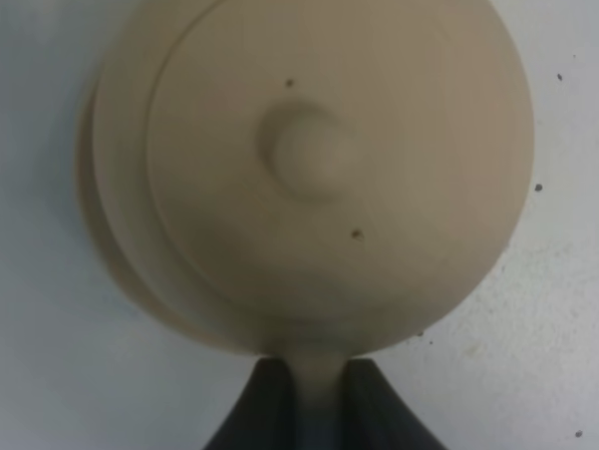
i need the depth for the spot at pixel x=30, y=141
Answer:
17.9 cm
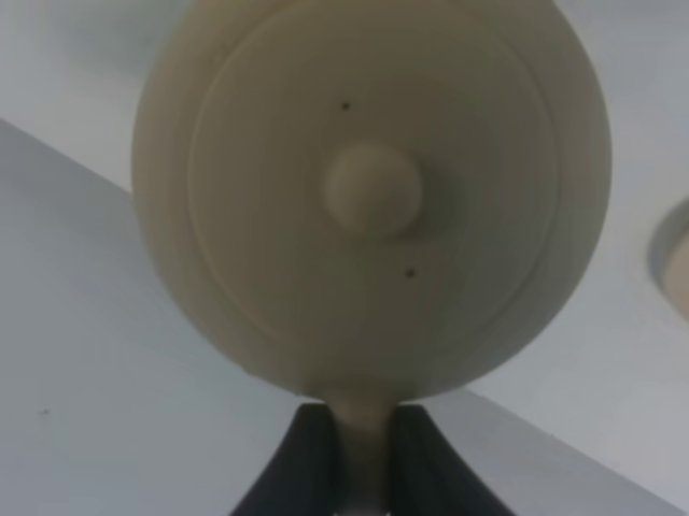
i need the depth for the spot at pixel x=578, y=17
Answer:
19.0 cm
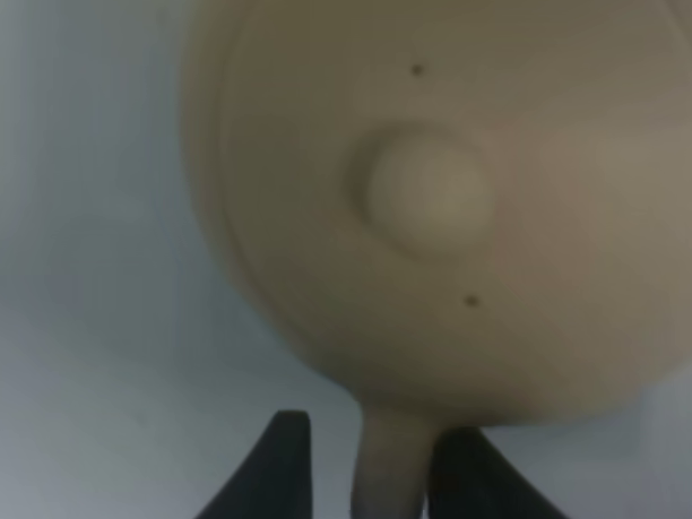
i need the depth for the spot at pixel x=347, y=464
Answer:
16.6 cm
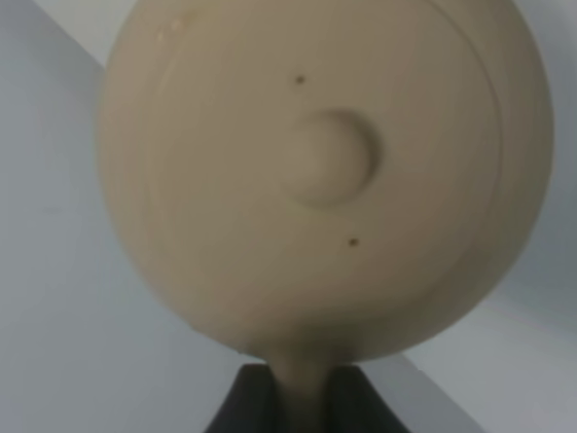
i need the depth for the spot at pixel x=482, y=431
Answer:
28.3 cm
